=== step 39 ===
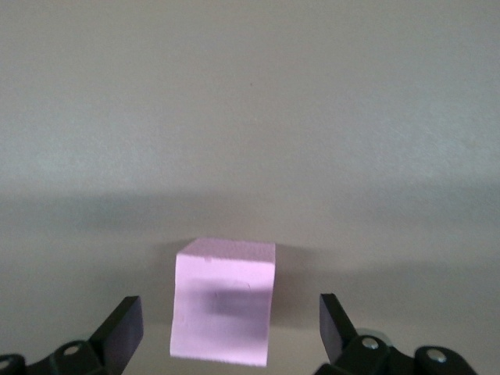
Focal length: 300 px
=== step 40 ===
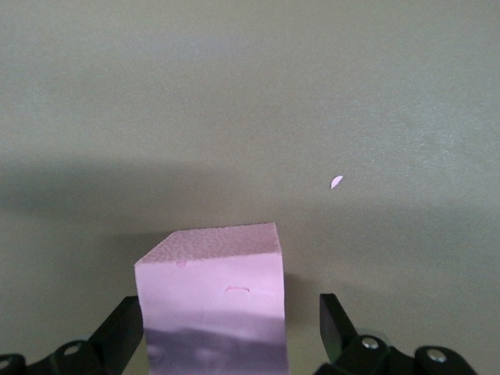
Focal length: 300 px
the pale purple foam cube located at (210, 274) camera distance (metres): 0.12
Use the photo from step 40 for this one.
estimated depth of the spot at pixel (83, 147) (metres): 0.18
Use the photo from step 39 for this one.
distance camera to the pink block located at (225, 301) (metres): 0.18
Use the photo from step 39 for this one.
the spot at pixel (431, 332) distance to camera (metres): 0.23
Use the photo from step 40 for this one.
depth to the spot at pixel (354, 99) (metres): 0.17
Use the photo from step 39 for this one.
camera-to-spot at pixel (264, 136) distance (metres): 0.23
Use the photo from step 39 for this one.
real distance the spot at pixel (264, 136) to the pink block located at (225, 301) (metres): 0.12
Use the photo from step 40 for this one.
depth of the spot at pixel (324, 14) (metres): 0.16
